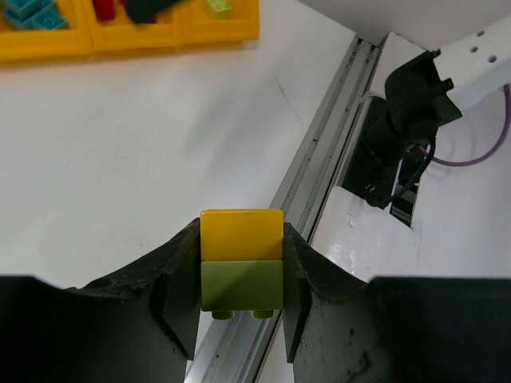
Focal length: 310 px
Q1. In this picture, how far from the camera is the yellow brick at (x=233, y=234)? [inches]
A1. Roughly 4.7 inches from the viewpoint.

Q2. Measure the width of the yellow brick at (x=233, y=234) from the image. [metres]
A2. Roughly 0.019 metres.

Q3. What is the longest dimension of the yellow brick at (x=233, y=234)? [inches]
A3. It's 1.2 inches long.

